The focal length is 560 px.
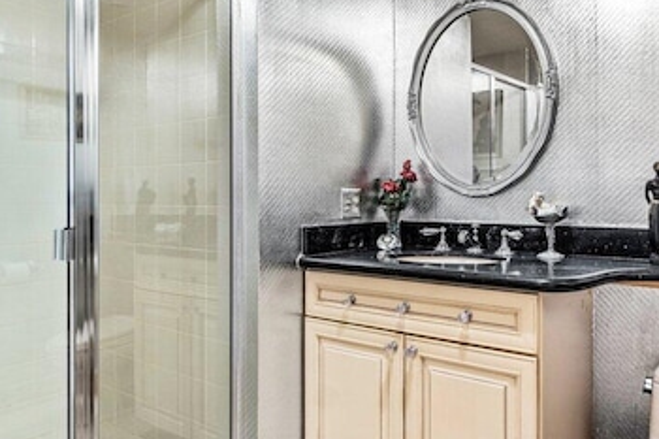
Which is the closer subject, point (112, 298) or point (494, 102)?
point (112, 298)

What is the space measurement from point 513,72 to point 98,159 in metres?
1.56

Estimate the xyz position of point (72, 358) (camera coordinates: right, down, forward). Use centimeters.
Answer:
(-71, 39, 169)

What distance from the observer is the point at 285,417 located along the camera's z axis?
2096 millimetres

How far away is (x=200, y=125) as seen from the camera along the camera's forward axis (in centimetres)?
204

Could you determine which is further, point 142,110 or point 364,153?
point 364,153

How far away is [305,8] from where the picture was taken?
217 centimetres

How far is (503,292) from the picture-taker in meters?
1.55

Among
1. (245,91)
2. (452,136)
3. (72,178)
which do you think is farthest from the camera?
(452,136)

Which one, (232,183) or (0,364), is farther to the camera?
(232,183)

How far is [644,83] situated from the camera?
1873mm

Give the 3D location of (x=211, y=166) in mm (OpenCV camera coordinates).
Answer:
(-404, -190, 2046)

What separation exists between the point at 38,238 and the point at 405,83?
160cm

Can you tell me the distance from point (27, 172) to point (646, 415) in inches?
82.5

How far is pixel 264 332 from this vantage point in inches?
79.4

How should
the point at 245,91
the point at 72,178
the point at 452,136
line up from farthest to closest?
the point at 452,136, the point at 245,91, the point at 72,178

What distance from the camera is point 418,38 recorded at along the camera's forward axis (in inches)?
98.8

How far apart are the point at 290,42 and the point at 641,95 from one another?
1305 mm

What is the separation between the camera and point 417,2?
2519 millimetres

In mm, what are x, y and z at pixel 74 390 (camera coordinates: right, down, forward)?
(-704, 480, 1693)

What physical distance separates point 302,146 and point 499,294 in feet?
3.21

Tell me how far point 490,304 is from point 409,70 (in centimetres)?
134

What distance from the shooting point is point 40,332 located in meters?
1.71
